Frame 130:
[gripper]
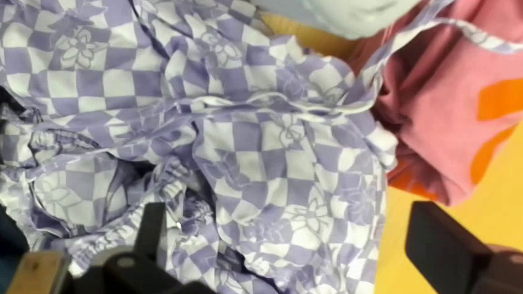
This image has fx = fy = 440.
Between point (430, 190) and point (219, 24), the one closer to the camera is point (219, 24).
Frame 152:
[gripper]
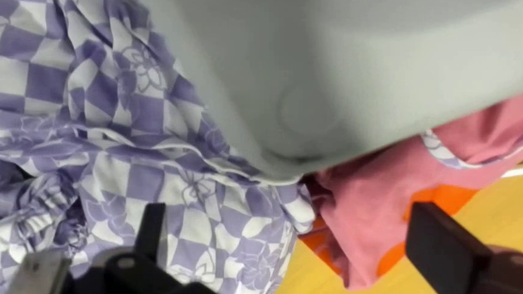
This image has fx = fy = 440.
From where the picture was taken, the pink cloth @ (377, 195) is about 9in away.
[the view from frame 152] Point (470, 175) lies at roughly 9in from the camera.
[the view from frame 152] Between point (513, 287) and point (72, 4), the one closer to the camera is point (513, 287).
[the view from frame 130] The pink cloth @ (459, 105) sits 10in from the camera.
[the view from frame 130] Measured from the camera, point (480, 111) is 10in away.
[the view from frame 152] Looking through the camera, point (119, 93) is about 7in away.
